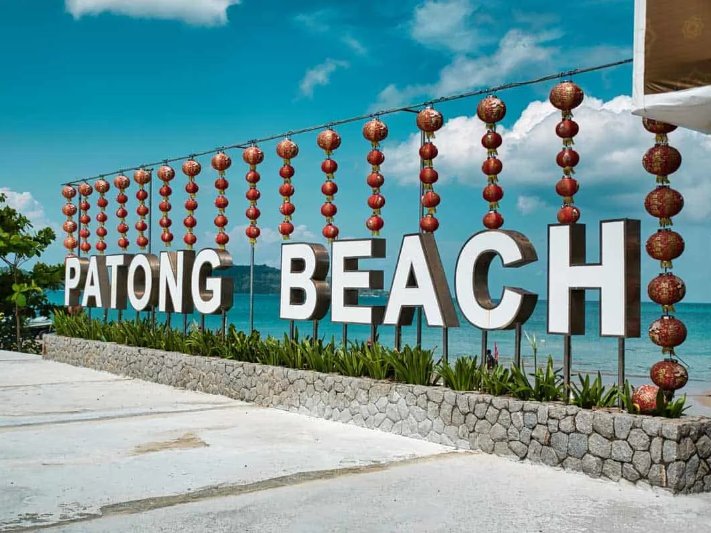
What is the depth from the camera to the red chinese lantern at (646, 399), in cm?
611.7
